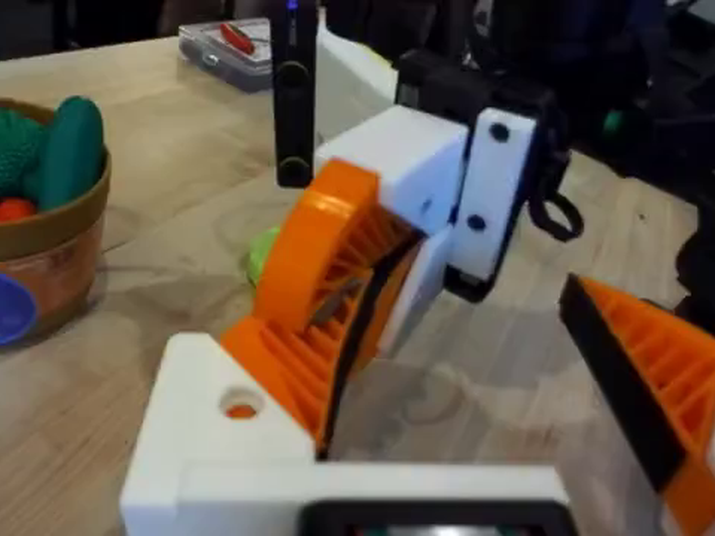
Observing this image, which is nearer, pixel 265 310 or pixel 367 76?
pixel 265 310

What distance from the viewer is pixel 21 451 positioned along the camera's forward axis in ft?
0.856

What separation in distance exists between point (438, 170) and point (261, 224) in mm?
318

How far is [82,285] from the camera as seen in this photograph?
32.0 cm

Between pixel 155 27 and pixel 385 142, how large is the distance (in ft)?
8.454

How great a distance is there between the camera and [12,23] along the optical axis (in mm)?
2666

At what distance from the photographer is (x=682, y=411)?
125mm

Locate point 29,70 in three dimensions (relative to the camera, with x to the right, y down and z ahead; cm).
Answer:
(-36.4, -21.9, 57.5)

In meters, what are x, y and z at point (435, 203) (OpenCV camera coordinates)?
(0.028, -0.024, 0.201)

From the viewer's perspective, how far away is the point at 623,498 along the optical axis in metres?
0.374

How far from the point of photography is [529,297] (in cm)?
53.6

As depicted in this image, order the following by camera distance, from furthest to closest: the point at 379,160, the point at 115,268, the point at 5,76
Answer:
1. the point at 5,76
2. the point at 115,268
3. the point at 379,160

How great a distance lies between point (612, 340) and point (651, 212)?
2.506 ft

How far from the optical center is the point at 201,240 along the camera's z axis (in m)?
0.441

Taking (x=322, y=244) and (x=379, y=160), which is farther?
(x=379, y=160)

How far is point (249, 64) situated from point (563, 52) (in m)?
0.531

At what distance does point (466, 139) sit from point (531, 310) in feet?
1.137

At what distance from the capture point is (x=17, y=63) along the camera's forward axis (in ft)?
1.895

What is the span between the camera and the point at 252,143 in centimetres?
60.3

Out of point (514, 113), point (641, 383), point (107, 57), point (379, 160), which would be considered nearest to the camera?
point (641, 383)

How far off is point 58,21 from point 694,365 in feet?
9.779

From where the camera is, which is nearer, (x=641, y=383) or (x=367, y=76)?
(x=641, y=383)

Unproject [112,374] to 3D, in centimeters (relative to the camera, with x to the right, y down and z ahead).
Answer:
(-14.7, 6.4, 31.4)
